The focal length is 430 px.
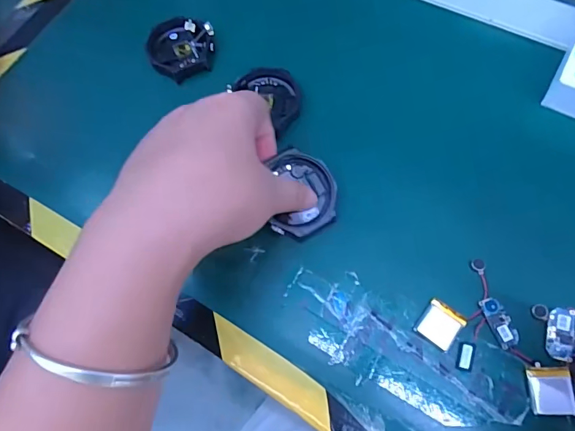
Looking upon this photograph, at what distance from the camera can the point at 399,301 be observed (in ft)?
0.820

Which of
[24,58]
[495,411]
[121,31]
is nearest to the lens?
[495,411]

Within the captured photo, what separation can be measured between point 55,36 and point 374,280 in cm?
32.6

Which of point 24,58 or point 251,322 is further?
point 24,58

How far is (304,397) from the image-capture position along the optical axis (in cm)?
23.4

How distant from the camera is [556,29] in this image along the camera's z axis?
29.9cm

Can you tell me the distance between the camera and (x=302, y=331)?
24.8 centimetres

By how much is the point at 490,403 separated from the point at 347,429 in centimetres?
7.8

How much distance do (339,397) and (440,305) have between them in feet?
0.251

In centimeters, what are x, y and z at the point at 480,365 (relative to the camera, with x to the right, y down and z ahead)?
(10.5, 8.2, 23.3)

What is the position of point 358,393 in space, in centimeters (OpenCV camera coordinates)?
(3.9, 9.7, 23.3)

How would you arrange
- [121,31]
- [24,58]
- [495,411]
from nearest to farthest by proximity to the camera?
1. [495,411]
2. [24,58]
3. [121,31]

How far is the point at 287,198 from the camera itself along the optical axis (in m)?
0.228

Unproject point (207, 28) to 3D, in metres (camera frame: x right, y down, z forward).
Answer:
(-0.060, -0.141, 0.321)

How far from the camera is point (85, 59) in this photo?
37.0 cm

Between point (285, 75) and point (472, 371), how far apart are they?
8.81 inches

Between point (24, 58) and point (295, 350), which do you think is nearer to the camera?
point (295, 350)

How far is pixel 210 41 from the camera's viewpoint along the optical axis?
322 mm

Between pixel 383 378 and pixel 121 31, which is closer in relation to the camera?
pixel 383 378

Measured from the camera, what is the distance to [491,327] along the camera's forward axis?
9.40 inches

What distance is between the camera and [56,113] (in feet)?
1.161

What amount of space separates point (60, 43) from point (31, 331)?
11.42 inches

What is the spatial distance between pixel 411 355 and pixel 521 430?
6.4 centimetres
